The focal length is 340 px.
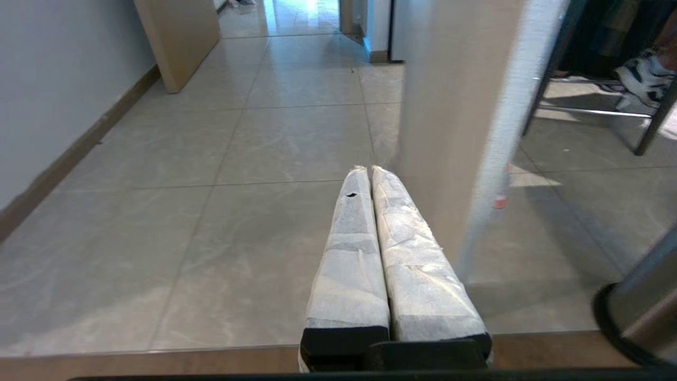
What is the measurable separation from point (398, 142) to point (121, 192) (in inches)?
39.05

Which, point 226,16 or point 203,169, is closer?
point 203,169

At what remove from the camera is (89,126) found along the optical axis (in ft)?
4.795

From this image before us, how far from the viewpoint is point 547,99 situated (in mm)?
1726

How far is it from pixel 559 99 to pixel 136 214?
1948mm

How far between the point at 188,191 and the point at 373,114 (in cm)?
88.9

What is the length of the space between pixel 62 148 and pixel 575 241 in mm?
1814

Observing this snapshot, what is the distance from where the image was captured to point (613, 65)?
1827 mm

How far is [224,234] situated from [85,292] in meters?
0.381

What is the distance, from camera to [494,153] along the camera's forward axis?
1.631 feet

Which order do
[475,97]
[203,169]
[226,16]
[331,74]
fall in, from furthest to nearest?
[226,16] > [331,74] > [203,169] > [475,97]

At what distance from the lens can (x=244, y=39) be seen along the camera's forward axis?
2.603 m

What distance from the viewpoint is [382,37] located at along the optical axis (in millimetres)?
2060

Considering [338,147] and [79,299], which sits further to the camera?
[338,147]

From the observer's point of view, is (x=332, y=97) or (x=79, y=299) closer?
(x=79, y=299)

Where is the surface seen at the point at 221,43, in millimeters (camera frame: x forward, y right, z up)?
(2549, -870, 1127)

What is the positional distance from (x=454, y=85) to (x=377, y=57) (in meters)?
1.684

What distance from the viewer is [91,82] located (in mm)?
1490

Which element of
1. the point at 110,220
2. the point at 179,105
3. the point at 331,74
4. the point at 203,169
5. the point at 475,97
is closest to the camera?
the point at 475,97

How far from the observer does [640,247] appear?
0.998 meters

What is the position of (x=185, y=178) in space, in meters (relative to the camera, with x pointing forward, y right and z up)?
(1.289, -0.573, 0.065)

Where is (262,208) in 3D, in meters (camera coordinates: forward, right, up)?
(1.150, -0.257, -0.043)

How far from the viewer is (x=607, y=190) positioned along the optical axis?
3.913ft
